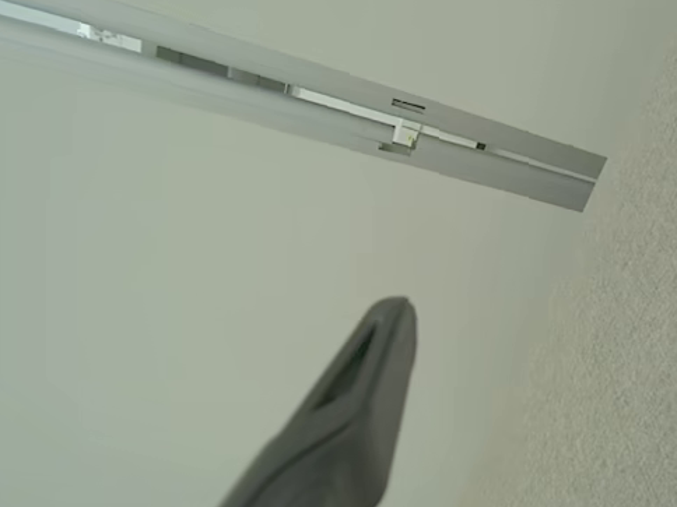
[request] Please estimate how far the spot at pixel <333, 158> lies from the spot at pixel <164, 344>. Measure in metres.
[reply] about 0.34 metres
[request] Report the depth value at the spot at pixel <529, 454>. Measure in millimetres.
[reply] about 414 millimetres
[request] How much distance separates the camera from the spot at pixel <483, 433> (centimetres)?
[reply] about 98 centimetres
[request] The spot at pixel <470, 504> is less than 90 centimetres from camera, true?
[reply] yes
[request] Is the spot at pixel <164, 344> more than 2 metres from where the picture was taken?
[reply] no
